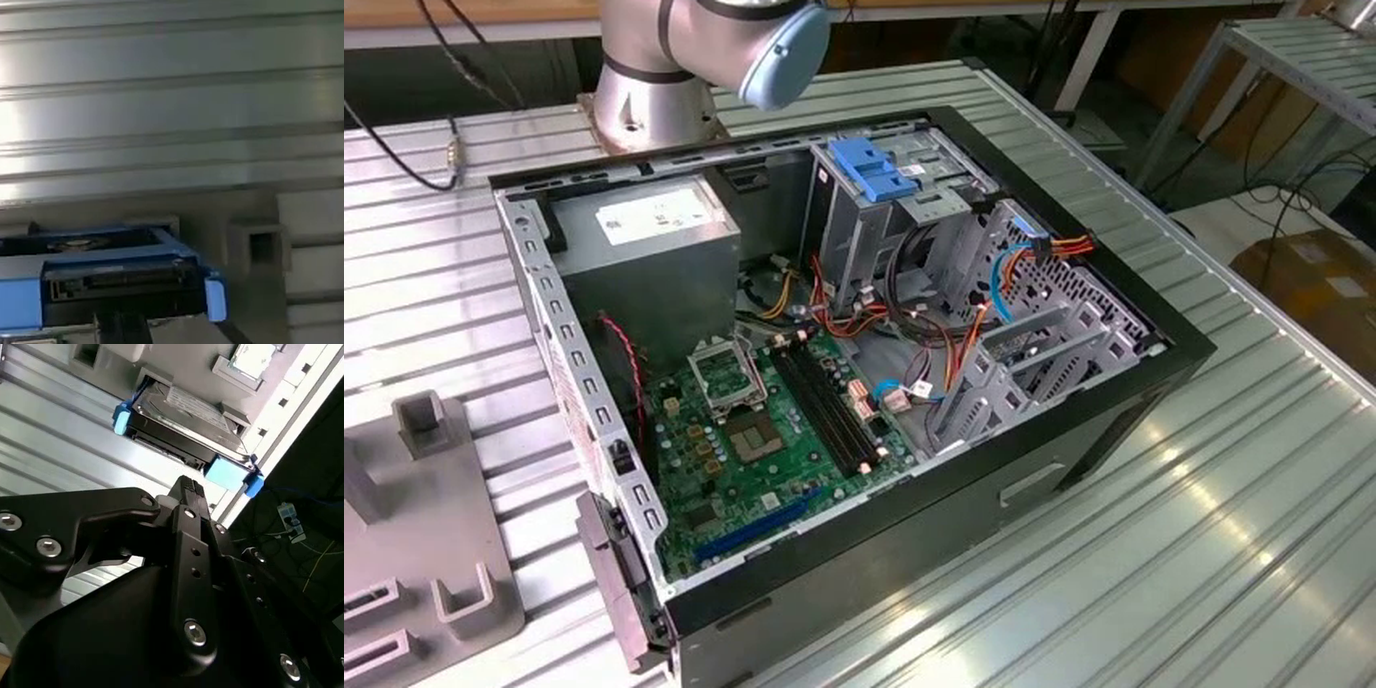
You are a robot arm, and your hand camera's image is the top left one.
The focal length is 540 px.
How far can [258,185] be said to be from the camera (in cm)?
39.6

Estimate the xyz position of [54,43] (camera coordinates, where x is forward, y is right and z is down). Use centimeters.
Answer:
(36.3, -8.2, -9.0)

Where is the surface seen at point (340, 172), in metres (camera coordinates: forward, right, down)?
(0.407, 0.118, -0.001)

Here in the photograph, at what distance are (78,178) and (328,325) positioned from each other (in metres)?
0.20

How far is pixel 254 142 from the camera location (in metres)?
0.39

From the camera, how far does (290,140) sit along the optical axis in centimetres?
39.9

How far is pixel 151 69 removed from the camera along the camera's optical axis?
378 mm

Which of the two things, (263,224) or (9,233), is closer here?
(9,233)

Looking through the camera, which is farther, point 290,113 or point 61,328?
point 290,113

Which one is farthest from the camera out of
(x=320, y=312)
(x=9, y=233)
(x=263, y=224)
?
(x=320, y=312)

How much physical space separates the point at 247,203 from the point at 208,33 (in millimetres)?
123

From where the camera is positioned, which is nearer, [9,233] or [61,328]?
[61,328]

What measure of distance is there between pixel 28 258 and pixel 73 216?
4.33 inches

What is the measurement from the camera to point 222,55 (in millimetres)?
387

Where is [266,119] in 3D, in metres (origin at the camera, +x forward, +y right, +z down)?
(0.395, 0.066, -0.038)

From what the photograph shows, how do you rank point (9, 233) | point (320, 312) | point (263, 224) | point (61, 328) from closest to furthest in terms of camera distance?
1. point (61, 328)
2. point (9, 233)
3. point (263, 224)
4. point (320, 312)

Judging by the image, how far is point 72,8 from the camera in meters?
0.37

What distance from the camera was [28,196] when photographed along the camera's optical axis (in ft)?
1.19

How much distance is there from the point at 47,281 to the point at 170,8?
0.23 meters

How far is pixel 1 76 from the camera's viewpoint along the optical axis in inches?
14.07

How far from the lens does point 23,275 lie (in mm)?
218

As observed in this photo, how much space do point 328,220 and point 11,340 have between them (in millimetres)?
236

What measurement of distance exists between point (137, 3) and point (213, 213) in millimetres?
158
